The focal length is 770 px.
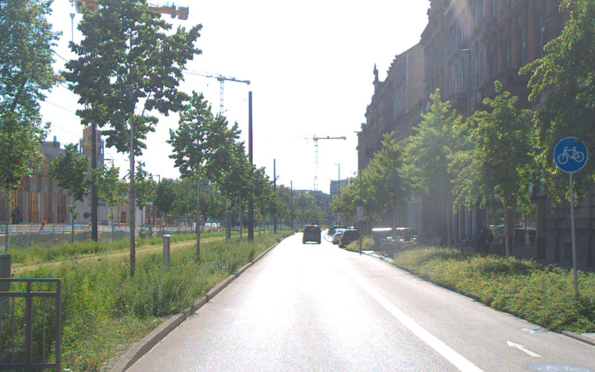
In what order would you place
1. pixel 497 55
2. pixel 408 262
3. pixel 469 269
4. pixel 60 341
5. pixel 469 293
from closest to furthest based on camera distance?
pixel 60 341 < pixel 469 293 < pixel 469 269 < pixel 408 262 < pixel 497 55

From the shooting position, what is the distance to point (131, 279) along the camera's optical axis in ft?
46.4

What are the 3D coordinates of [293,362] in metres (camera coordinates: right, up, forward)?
(-0.04, -1.97, 8.94)

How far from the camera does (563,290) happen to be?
544 inches

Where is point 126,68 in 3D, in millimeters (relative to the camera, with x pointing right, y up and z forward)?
(-3244, 2117, 14768)

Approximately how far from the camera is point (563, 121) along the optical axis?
1390 centimetres

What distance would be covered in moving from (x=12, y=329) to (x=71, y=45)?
5993 millimetres

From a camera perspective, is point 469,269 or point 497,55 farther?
point 497,55

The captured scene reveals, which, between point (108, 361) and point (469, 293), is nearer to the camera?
point (108, 361)

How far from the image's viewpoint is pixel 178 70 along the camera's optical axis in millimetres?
15360

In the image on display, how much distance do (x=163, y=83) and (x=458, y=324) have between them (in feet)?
23.5

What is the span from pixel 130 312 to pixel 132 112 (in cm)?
425

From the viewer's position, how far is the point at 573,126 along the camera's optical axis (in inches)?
543

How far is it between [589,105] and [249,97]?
37255mm

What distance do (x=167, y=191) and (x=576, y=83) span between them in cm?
6263

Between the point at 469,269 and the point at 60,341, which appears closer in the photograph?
the point at 60,341

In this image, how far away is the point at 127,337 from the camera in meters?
9.95

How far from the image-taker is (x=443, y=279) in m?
23.2

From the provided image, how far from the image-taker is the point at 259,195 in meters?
54.2

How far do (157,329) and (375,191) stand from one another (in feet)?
148

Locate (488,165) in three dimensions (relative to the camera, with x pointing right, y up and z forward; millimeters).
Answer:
(6069, 636, 24385)

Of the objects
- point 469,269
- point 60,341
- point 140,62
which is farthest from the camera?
point 469,269

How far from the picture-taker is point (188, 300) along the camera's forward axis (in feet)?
44.3
